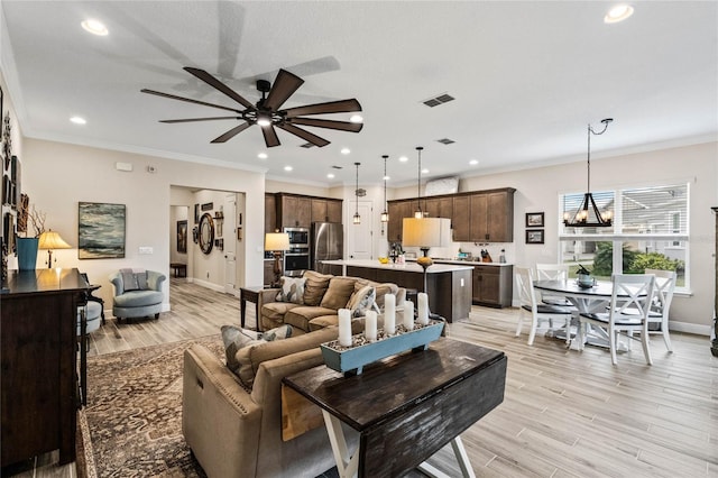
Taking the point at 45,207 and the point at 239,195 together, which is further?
the point at 239,195

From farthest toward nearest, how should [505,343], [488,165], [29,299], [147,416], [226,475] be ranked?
[488,165] → [505,343] → [147,416] → [29,299] → [226,475]

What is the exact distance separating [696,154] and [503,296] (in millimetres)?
3547

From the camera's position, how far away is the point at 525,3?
213 centimetres

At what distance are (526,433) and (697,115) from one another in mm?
4268

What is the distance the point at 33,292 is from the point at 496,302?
6.52m

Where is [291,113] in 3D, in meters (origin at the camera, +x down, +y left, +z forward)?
(-1.10, 0.60, 3.00)

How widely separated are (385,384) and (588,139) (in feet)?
16.9

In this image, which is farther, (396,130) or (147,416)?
(396,130)

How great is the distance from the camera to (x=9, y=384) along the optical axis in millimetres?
1853

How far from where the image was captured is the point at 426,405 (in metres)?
1.41

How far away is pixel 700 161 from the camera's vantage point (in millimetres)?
4855

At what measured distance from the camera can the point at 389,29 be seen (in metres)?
2.40

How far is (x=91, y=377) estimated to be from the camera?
3193 mm

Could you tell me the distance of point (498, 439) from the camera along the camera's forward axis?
2.33 m

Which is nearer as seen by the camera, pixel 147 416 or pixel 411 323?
pixel 411 323

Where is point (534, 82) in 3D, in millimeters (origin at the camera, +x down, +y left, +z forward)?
(-1467, -1645, 3199)

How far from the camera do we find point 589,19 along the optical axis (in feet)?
7.48

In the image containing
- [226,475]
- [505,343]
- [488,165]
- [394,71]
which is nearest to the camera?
[226,475]

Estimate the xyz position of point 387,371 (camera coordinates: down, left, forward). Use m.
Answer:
(0.63, -0.14, 1.62)

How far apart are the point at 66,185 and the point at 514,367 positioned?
648 centimetres

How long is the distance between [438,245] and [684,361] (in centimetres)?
304

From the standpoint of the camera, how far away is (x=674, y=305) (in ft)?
16.5
